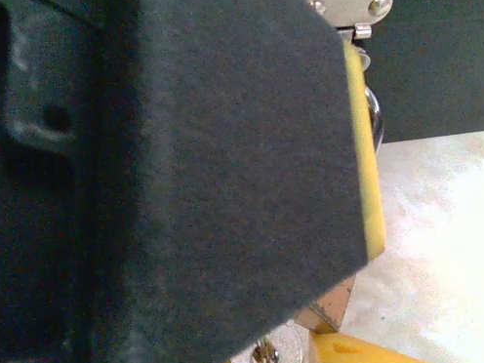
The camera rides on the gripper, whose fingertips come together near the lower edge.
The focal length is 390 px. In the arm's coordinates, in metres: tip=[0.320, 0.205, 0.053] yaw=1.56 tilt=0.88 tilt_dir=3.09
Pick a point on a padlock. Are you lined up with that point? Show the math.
Padlock: at (329, 307)
Where the gripper would land if lowered vertically: (280, 347)
Error right in the image: about 0.009 m
Error up in the image: about 0.007 m
Image right, in the arm's axes = (cos(yaw), sin(yaw)) = (cos(1.56), sin(1.56)) = (0.011, 1.000)
Image up, in the arm's axes = (-sin(yaw), cos(yaw)) = (-1.000, 0.011)
Move = error right * image right + error up * image up = 0.009 * (0.011, 1.000) + 0.007 * (-1.000, 0.011) = (-0.007, 0.009) m
Target = tip + move = (0.320, 0.205) + (-0.007, 0.009) = (0.313, 0.214) m
Length of the move = sqrt((-0.007)^2 + 0.009^2) = 0.011 m
Lined up (within 0.02 m)? 0.011 < 0.02, so yes
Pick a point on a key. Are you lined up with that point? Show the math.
Key: at (276, 357)
Where the gripper would land if lowered vertically: (280, 347)
Error right in the image: about -0.002 m
Error up in the image: about -0.003 m
Image right, in the arm's axes = (cos(yaw), sin(yaw)) = (cos(1.56), sin(1.56)) = (0.011, 1.000)
Image up, in the arm's axes = (-sin(yaw), cos(yaw)) = (-1.000, 0.011)
Move = error right * image right + error up * image up = -0.002 * (0.011, 1.000) + (-0.003) * (-1.000, 0.011) = (0.003, -0.002) m
Target = tip + move = (0.320, 0.205) + (0.003, -0.002) = (0.323, 0.203) m
Length of the move = sqrt(0.003^2 + (-0.002)^2) = 0.004 m
Lined up (within 0.02 m)? 0.004 < 0.02, so yes
